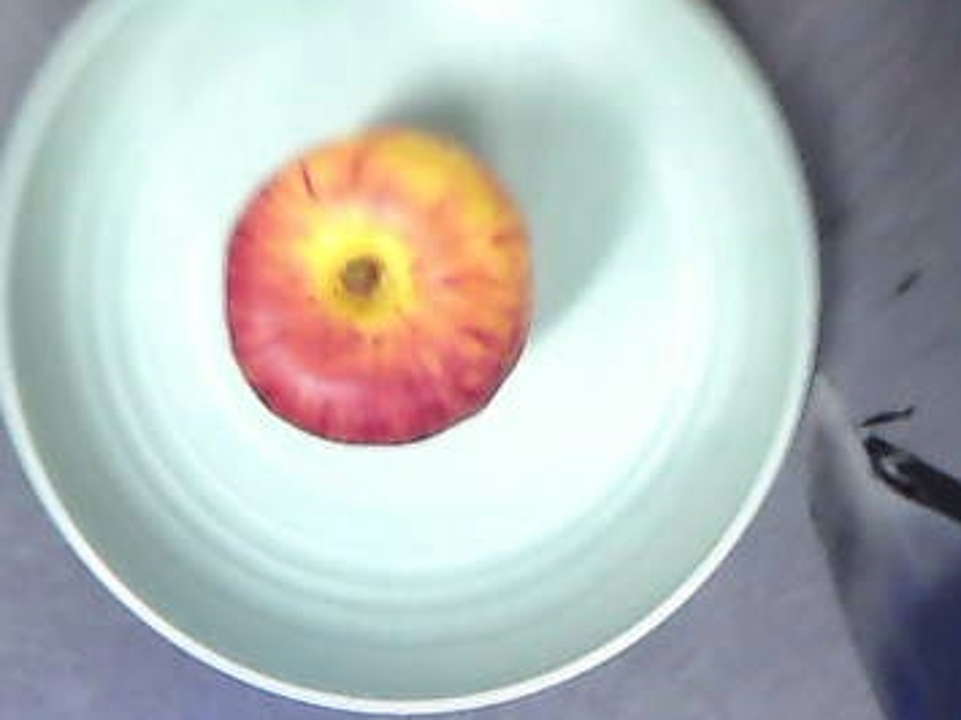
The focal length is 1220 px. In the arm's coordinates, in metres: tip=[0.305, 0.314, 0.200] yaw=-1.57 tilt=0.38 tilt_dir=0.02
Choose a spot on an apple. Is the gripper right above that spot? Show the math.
Apple: pixel (380, 285)
Going straight down, the gripper lands at: (410, 343)
Error right in the picture ≈ -0.006 m
Error up in the picture ≈ 0.012 m
Picture right, in the arm's axes = (cos(yaw), sin(yaw)) = (cos(-1.57), sin(-1.57)) = (0.001, -1.000)
Picture up, in the arm's axes = (-sin(yaw), cos(yaw)) = (1.000, 0.001)
Move = error right × picture right + error up × picture up = -0.006 × (0.001, -1.000) + 0.012 × (1.000, 0.001) = (0.012, 0.006) m
Target = tip + move = (0.305, 0.314) + (0.012, 0.006) = (0.317, 0.320) m
Distance to move = √(0.012² + 0.006²) = 0.013 m
Lined up (within 0.02 m)? 0.013 < 0.02, so yes
